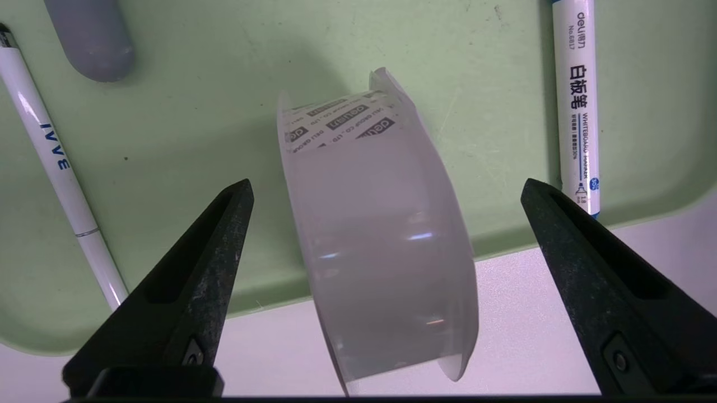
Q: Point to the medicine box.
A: Medicine box not visible
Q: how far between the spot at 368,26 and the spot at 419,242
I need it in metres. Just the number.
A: 0.118
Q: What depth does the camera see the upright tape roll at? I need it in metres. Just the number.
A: 0.083
